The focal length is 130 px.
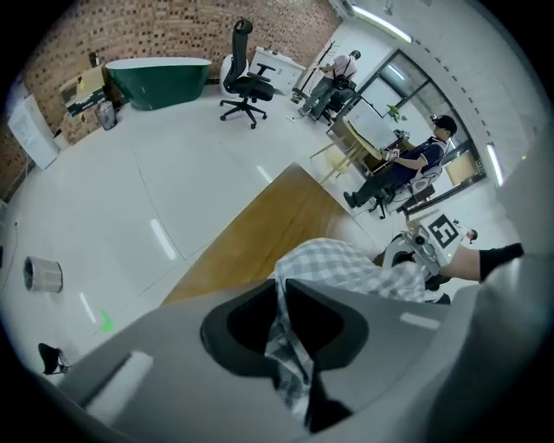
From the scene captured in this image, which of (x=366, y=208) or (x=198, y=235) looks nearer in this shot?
(x=198, y=235)

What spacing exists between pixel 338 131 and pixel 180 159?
2899 millimetres

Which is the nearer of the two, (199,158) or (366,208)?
(199,158)

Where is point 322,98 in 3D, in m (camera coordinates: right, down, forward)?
(0.762, -2.237, 1.891)

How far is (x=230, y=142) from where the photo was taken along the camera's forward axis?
3.769ft

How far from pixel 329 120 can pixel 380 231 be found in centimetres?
248.9

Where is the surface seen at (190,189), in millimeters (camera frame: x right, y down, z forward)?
(-681, -216, 865)

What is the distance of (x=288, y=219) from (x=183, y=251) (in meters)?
0.807

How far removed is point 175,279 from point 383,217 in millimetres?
2625

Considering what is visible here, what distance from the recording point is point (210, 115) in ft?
3.793

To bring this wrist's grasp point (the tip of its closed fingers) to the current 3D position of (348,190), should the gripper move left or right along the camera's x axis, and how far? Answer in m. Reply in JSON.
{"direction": "right", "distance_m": 0.926}

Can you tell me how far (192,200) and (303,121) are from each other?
6.741 feet

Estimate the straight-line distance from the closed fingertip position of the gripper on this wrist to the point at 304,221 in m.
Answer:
0.202

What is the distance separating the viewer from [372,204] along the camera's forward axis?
1.837 m

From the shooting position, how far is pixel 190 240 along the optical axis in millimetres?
761

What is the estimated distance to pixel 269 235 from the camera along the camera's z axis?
263 mm

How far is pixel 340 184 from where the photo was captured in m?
1.673

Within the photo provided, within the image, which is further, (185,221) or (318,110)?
(318,110)

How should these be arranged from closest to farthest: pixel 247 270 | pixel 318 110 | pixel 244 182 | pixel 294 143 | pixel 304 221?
pixel 247 270 < pixel 304 221 < pixel 244 182 < pixel 294 143 < pixel 318 110

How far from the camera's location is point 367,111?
2.878 feet

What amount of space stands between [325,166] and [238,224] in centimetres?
168.9

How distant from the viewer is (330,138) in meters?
2.047

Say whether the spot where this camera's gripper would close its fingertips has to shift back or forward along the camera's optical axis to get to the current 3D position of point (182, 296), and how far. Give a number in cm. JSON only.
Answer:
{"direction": "forward", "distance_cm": 6.3}

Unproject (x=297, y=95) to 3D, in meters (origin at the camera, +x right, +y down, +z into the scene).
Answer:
(0.327, -2.549, 2.142)

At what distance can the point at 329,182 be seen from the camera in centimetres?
157.9

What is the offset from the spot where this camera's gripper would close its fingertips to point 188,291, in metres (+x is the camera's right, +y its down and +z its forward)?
(-0.167, 0.072, 0.070)

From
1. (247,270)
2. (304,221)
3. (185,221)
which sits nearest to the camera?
(247,270)
